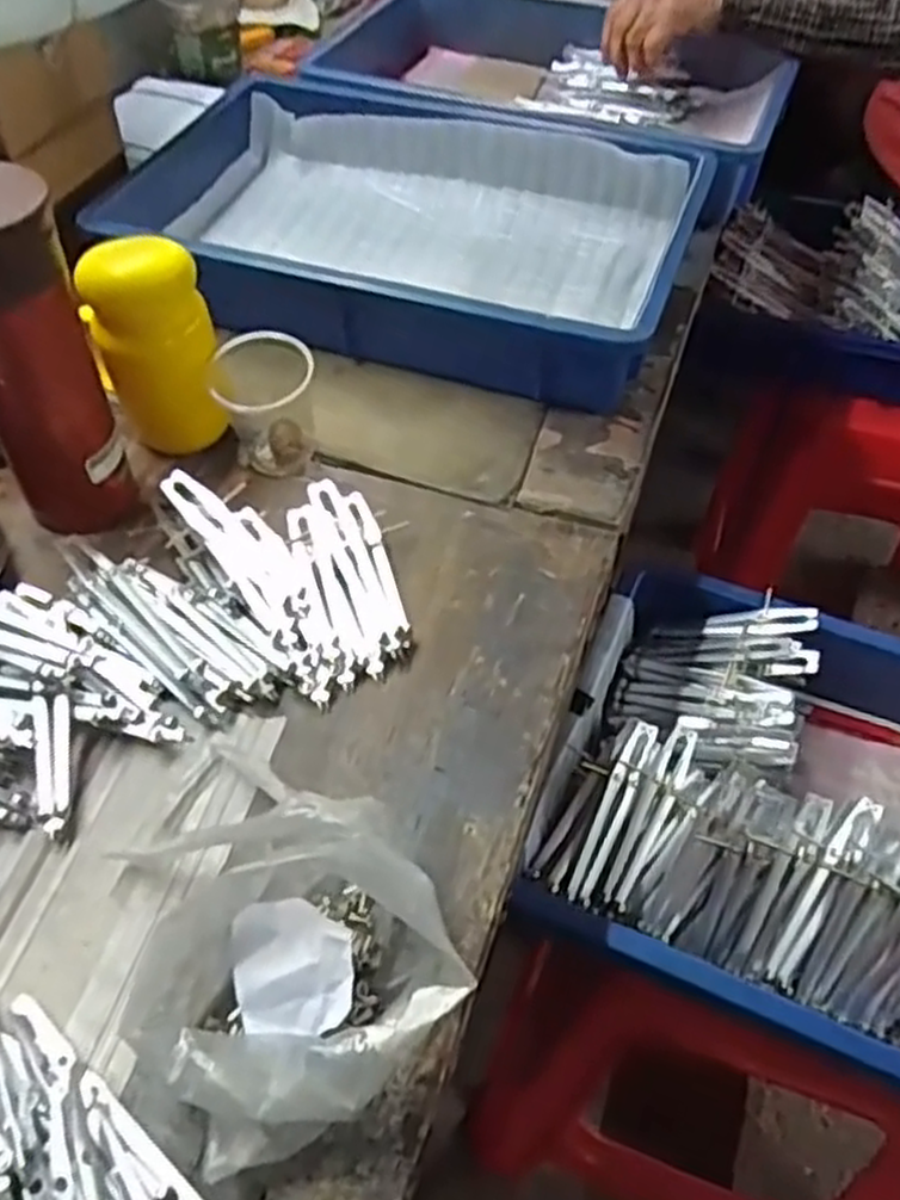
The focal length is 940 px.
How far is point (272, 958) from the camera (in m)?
0.379
